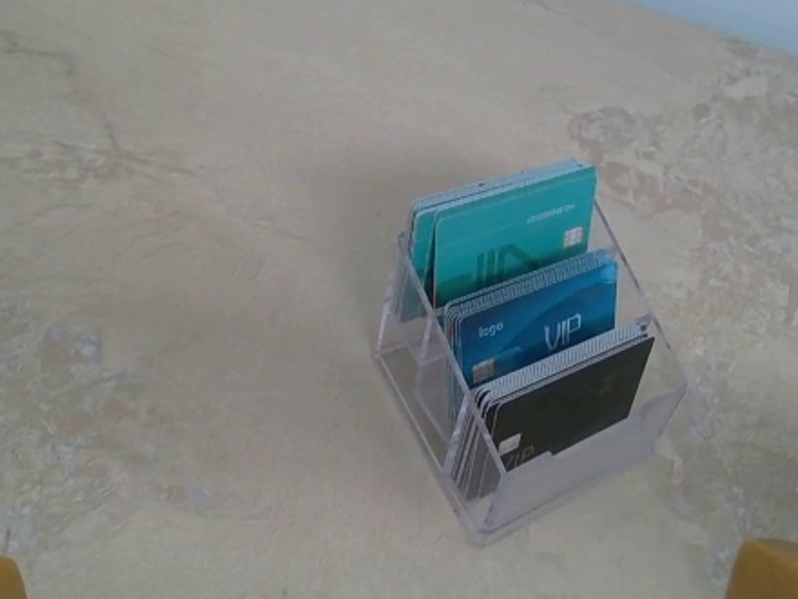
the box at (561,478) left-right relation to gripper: right
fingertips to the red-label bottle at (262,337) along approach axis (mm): can't see any red-label bottle
